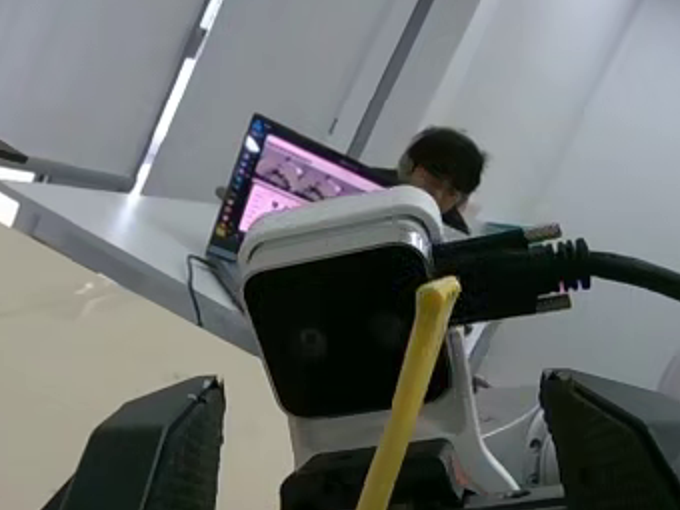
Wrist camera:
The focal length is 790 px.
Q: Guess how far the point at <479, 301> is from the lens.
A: 0.178 m
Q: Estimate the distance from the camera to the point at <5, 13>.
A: 1.326 m
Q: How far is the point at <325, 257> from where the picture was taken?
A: 0.169 m
